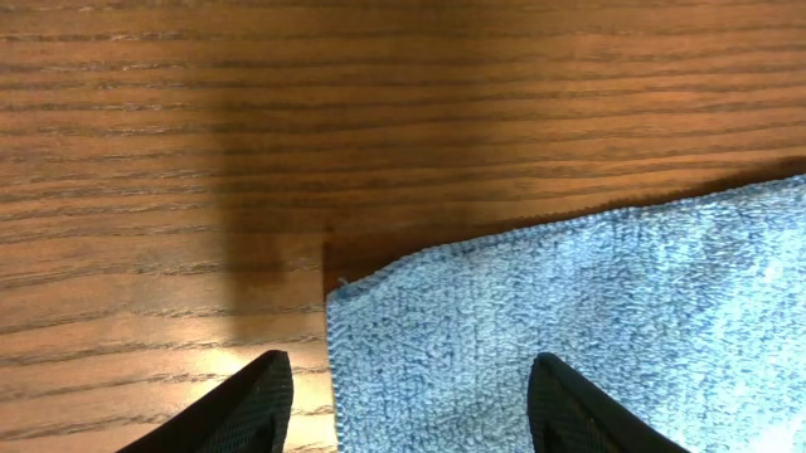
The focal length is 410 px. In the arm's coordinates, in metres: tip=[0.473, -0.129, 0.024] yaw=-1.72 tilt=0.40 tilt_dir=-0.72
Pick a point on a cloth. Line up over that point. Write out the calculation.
Cloth: at (652, 291)
Spot straight below the gripper: (382, 327)
Error right in the picture ≈ 0.086 m
Error up in the picture ≈ 0.010 m
Picture right, in the arm's axes = (cos(yaw), sin(yaw)) = (cos(-1.72), sin(-1.72)) = (-0.149, -0.989)
Picture up, in the arm's axes = (-sin(yaw), cos(yaw)) = (0.989, -0.149)
Move = error right * picture right + error up * picture up = 0.086 * (-0.149, -0.989) + 0.010 * (0.989, -0.149) = (-0.003, -0.087) m
New position = tip + move = (0.473, -0.129) + (-0.003, -0.087) = (0.470, -0.216) m
Length of the move = sqrt((-0.003)^2 + (-0.087)^2) = 0.087 m
Lined up to begin with (within 0.02 m)? 0.087 >= 0.02, so no
